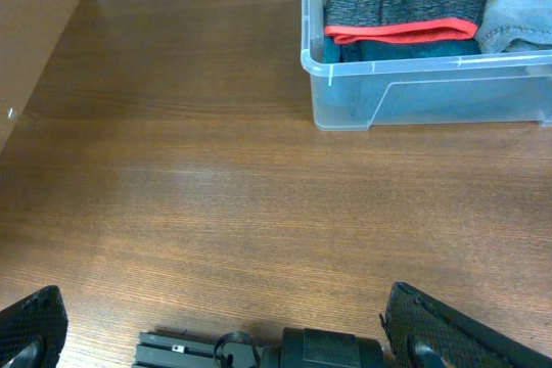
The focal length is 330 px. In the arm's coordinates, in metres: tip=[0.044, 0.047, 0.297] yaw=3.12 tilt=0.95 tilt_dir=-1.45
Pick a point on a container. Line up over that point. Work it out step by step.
Container: pixel (478, 88)
Where the gripper would land: (279, 342)
Gap right in the image ≈ 0.241 m
Gap up in the image ≈ 0.254 m
Image right, in the arm's axes = (cos(yaw), sin(yaw)) = (cos(3.12), sin(3.12)) = (-1.000, 0.022)
Image up, in the arm's axes = (-sin(yaw), cos(yaw)) = (-0.022, -1.000)
Move = gap right × image right + gap up × image up = 0.241 × (-1.000, 0.022) + 0.254 × (-0.022, -1.000) = (-0.247, -0.249) m
Goal = tip + move = (0.044, 0.047) + (-0.247, -0.249) = (-0.203, -0.202) m
Distance to move = √((-0.247)² + (-0.249)²) = 0.351 m
Lined up already (within 0.02 m)? 0.351 ≥ 0.02, so no
